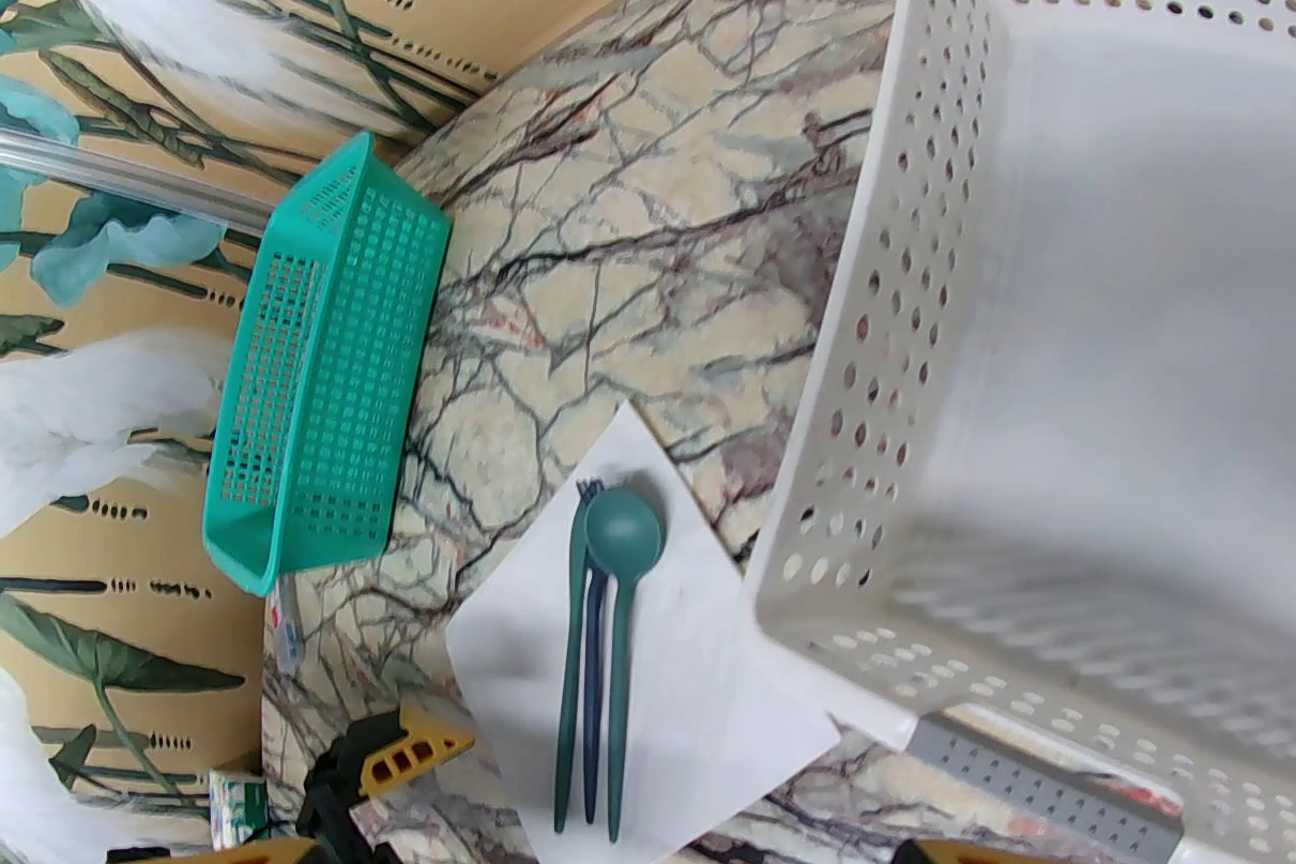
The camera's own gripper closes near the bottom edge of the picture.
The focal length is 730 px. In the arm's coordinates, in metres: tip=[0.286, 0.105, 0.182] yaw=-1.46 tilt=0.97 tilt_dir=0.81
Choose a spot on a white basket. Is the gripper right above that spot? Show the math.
White basket: pixel (1100, 133)
Where the gripper would land: (904, 736)
Error right in the image ≈ 0.085 m
Error up in the image ≈ 0.202 m
Image right, in the arm's axes = (cos(yaw), sin(yaw)) = (cos(-1.46), sin(-1.46)) = (0.111, -0.994)
Image up, in the arm's axes = (-sin(yaw), cos(yaw)) = (0.994, 0.111)
Move = error right × image right + error up × image up = 0.085 × (0.111, -0.994) + 0.202 × (0.994, 0.111) = (0.210, -0.062) m
Goal = tip + move = (0.286, 0.105) + (0.210, -0.062) = (0.496, 0.043) m
Length of the move = √(0.210² + (-0.062)²) = 0.219 m
Lined up (within 0.02 m)? 0.219 ≥ 0.02, so no
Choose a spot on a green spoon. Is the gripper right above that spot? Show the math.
Green spoon: pixel (625, 533)
Where the gripper would land: (904, 736)
Error right in the image ≈ -0.161 m
Error up in the image ≈ 0.074 m
Image right, in the arm's axes = (cos(yaw), sin(yaw)) = (cos(-1.46), sin(-1.46)) = (0.111, -0.994)
Image up, in the arm's axes = (-sin(yaw), cos(yaw)) = (0.994, 0.111)
Move = error right × image right + error up × image up = -0.161 × (0.111, -0.994) + 0.074 × (0.994, 0.111) = (0.056, 0.168) m
Goal = tip + move = (0.286, 0.105) + (0.056, 0.168) = (0.342, 0.273) m
Length of the move = √(0.056² + 0.168²) = 0.177 m
Lined up (within 0.02 m)? 0.177 ≥ 0.02, so no
